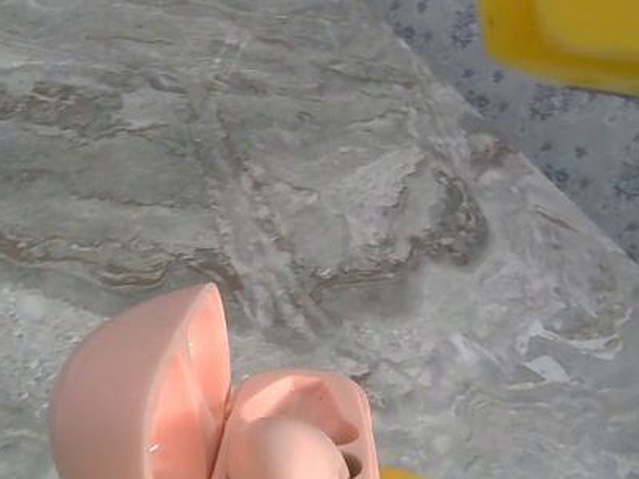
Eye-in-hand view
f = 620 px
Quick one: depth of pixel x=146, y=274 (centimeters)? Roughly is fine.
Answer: 28 centimeters
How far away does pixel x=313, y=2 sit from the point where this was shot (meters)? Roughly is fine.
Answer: 0.59 meters
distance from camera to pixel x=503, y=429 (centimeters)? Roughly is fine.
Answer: 34 centimeters
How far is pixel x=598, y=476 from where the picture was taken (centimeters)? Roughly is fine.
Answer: 35 centimeters
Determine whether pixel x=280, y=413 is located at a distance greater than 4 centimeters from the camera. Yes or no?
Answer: yes
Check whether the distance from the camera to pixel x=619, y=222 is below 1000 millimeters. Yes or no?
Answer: yes
